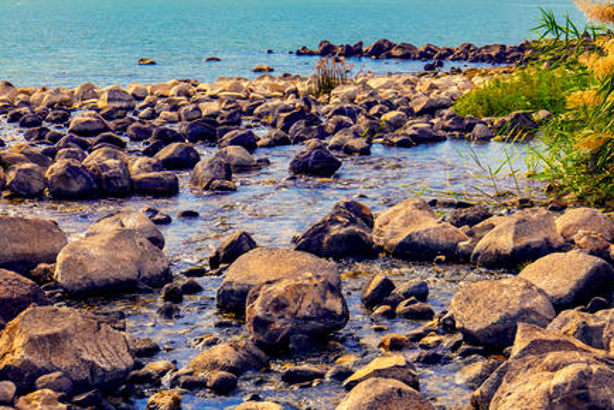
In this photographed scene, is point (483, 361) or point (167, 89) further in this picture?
point (167, 89)

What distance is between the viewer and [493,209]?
11.7 metres

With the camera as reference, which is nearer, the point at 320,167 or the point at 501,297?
the point at 501,297

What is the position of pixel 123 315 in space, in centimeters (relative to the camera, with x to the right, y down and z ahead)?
(-152, 92, 829)

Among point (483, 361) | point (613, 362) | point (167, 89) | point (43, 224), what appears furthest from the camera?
point (167, 89)

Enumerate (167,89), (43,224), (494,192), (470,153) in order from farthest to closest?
(167,89) → (470,153) → (494,192) → (43,224)

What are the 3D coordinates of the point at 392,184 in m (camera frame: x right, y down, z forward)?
(1.26, -0.31, 14.09)

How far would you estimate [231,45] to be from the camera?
65429mm

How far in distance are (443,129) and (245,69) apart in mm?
26376

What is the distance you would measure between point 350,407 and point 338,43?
57858 millimetres

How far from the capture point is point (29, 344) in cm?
656

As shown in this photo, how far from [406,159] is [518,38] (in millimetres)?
64295

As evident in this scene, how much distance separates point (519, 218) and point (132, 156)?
9.18 metres

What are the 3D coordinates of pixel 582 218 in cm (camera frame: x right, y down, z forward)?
(284, 14, 985)

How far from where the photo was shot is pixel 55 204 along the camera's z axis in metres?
13.5

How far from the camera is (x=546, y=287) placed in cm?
801

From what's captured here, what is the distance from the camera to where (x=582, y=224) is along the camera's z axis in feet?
32.0

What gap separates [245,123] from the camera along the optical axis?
21341 mm

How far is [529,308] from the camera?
7153 mm

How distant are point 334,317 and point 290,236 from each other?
364 centimetres

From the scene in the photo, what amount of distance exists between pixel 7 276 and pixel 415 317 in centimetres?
324

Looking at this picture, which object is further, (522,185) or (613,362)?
(522,185)

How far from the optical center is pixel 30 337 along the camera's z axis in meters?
6.59
